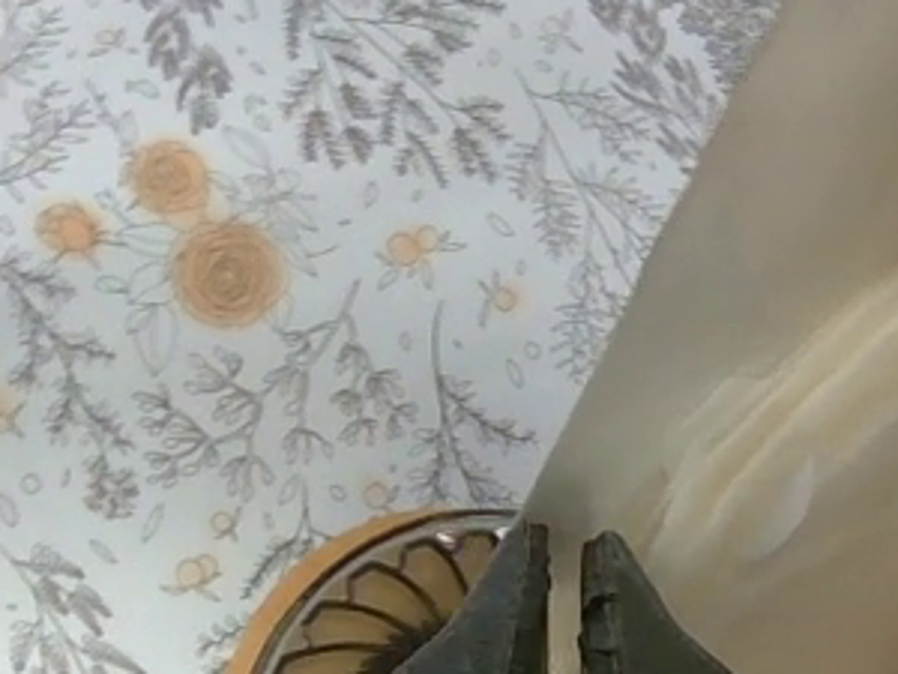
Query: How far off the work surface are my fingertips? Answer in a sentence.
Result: To bring its tips level with the work surface, the hand must descend 28.5 cm.
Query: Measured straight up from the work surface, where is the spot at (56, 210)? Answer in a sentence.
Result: Relative to the work surface, the height of the spot at (56, 210) is 0.0 cm.
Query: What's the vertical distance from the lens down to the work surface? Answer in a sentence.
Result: The camera is 43.0 cm above the work surface.
